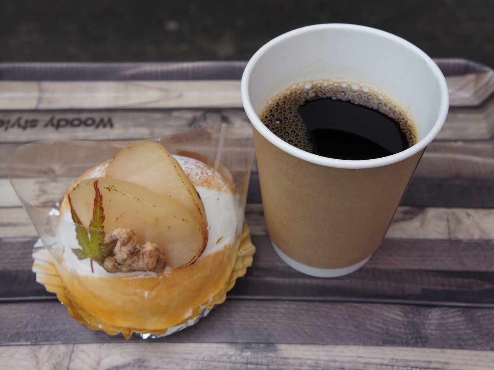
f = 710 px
The image puts the gold foil liner at a depth of 0.347 metres.
The pastry with cream sits 0.317 metres from the camera.
Measured from the camera, the caramelized pear slice at (143,217) is 0.314 metres away.
The depth at the spot at (449,285) is 0.367 metres.
Between the spot at (117,105) and the spot at (447,280), the one that lies farther from the camera is the spot at (117,105).
The spot at (83,100) appears at a camera distance of 0.452 metres.
The straight-line distance between the gold foil liner at (94,322) and the pastry with cream at (148,242) is 0.060 metres.
